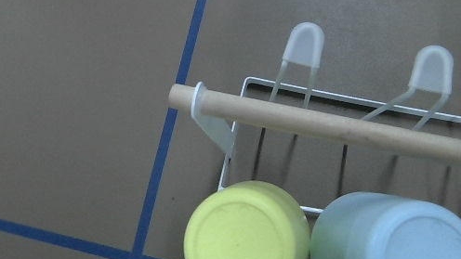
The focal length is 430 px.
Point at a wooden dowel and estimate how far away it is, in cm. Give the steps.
Pixel: (258, 113)
Edge pixels: (359, 144), (364, 121)
Span in the image = √((364 − 359)² + (144 − 121)²) = 24 px
Real span ≈ 1.1 cm
Distance from the camera = focal length × real span ÷ span in the image = 430 × 1.1 ÷ 24 = 19.7 cm
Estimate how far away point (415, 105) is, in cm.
37.6
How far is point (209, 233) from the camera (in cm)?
21.8
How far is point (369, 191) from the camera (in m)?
0.36
